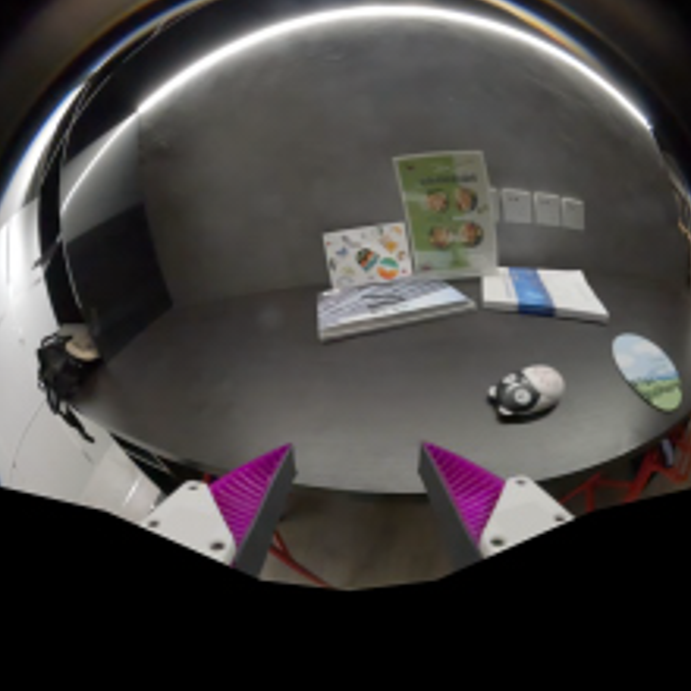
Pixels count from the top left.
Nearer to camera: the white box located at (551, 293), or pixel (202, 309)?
the white box located at (551, 293)
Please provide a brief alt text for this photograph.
Robot gripper facing a dark table
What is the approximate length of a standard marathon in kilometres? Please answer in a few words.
About 42.2 kilometres
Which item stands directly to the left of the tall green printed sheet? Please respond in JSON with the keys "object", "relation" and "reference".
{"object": "white card with colourful pictures", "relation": "left of", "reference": "tall green printed sheet"}
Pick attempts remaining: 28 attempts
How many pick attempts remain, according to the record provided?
There are 28 pick attempts remaining.
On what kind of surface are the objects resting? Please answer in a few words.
A dark tabletop
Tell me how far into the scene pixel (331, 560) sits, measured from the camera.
0.954 m
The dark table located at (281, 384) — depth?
0.409 m
